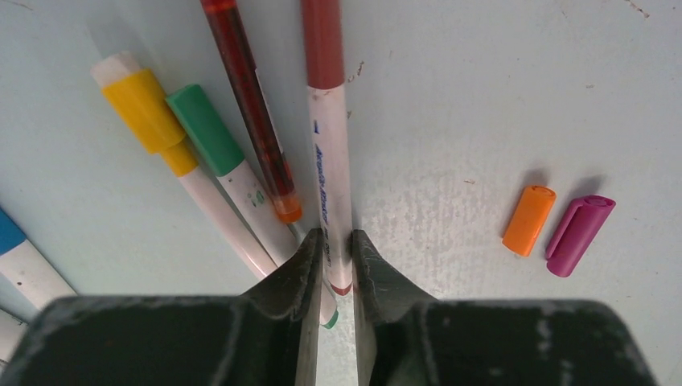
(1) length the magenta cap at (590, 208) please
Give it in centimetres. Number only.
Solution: 4.1
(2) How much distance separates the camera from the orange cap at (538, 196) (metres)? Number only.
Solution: 0.143
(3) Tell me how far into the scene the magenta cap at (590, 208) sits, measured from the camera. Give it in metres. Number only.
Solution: 0.146
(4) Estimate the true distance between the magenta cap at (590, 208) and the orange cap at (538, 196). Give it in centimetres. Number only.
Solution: 2.5
